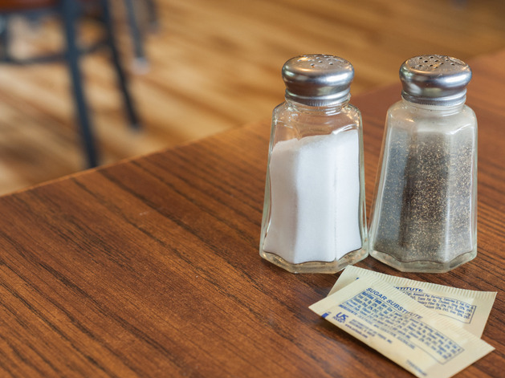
Measure longest side of the salt shaker near (315,170). Roughly is fine. Say it as you would aloud.
Answer: One hundred two millimetres.
How much jaw opening does the metal shaker cap near (318,79) require? Roughly is fine. Say it as you would aloud.
Answer: Thirty-one millimetres.
How wide does the hand have to open to take the salt shaker near (315,170)? Roughly is fine. Say it as you would aloud.
Answer: Forty-four millimetres.
What's the distance from my viewpoint to the salt shaker near (315,170)? Roughly is fine. Say it as you would aloud.
Answer: Four hundred fifty-five millimetres.
